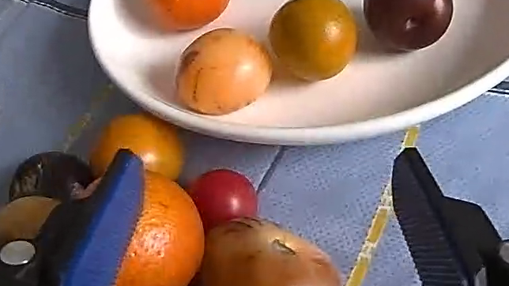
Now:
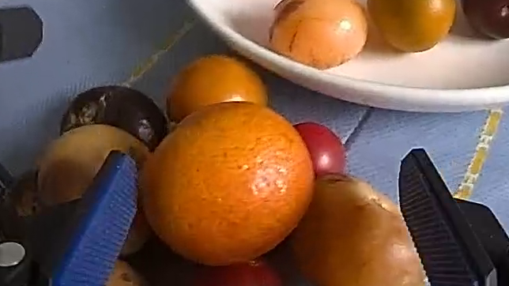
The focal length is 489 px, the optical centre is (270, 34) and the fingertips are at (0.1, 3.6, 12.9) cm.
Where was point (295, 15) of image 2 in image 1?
[194, 65]
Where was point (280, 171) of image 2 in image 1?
[156, 235]
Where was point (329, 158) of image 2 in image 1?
[239, 203]
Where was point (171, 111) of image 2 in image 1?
[95, 171]
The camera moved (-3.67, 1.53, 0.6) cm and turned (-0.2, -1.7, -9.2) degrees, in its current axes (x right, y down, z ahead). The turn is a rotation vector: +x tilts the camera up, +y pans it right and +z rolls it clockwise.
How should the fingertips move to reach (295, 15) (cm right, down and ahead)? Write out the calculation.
Match in image 1: (194, 65)
Lens distortion: small
Without the rotation = (194, 65) rotated by (0.2, 1.7, 9.2) degrees = (205, 52)
Parallax in x = 205 − 295 = -90 px
Pixels from centre = 205 − 270 = -65 px
Depth = (focal length × move right − pixels from centre × move ahead) / parallax = (489 × (-3.67) − (-65) × 0.6) / (-90) = (-1794.63 − (-39)) / (-90) = -1755.63 / (-90) = 19.5 cm
Right of the camera = (x − centre x) × depth / focal length = (295 − 270) × 19.5 / 489 = 1.0 cm
Down from the camera = (y − centre y) × depth / focal length = (15 − 34) × 19.5 / 489 = -0.8 cm
Offset = (right, down, depth) − fingertips = (1.0, -0.8, 19.5) − (0.1, 3.6, 12.9) = (0.9, -4.4, 6.6) cm
Between the fingers? no
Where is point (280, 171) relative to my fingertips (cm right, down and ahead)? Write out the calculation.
Match in image 1: (156, 235)
Lens distortion: too large to triangulate
Depth by eye ≈ 11.8 cm
Right of the camera = (x − centre x) × depth / focal length = (280 − 270) × 11.8 / 489 = 0.2 cm
Down from the camera = (y − centre y) × depth / focal length = (171 − 34) × 11.8 / 489 = 3.3 cm
Offset = (right, down, depth) − fingertips = (0.2, 3.3, 11.8) − (0.1, 3.6, 12.9) = (0.1, -0.3, -1.1) cm
Between the fingers? yes
